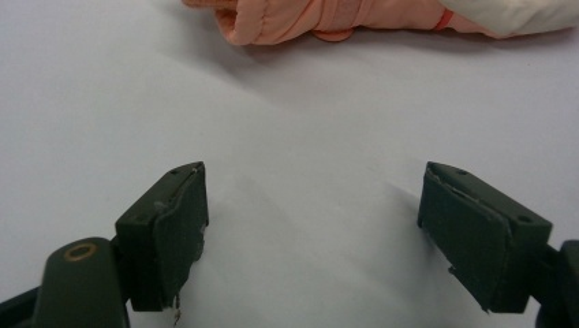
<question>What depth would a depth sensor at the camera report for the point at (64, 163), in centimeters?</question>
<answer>12.2 cm.</answer>
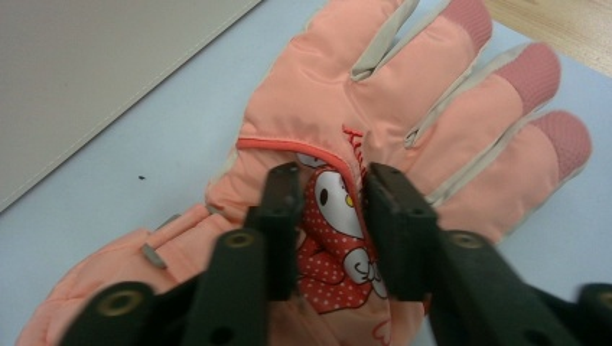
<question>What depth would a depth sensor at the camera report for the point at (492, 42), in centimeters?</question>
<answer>15.7 cm.</answer>
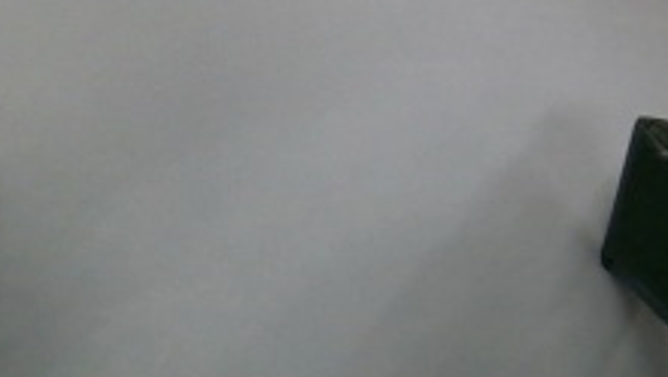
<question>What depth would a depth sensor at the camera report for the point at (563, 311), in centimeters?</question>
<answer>9.2 cm.</answer>
